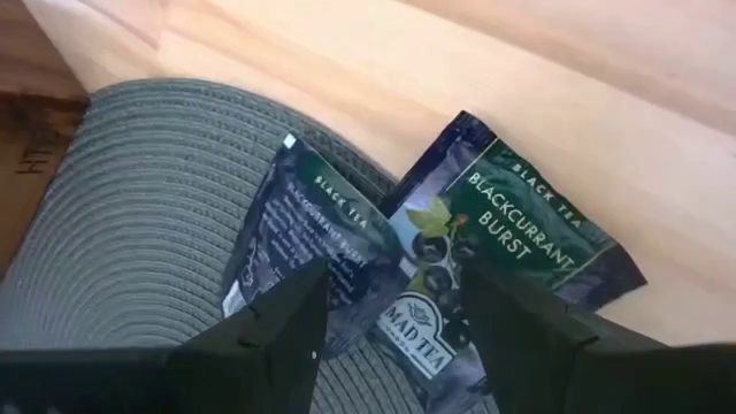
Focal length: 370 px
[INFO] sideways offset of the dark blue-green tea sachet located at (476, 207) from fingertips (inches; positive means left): -0.8
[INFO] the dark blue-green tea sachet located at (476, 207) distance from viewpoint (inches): 4.0
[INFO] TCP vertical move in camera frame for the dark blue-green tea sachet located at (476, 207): up
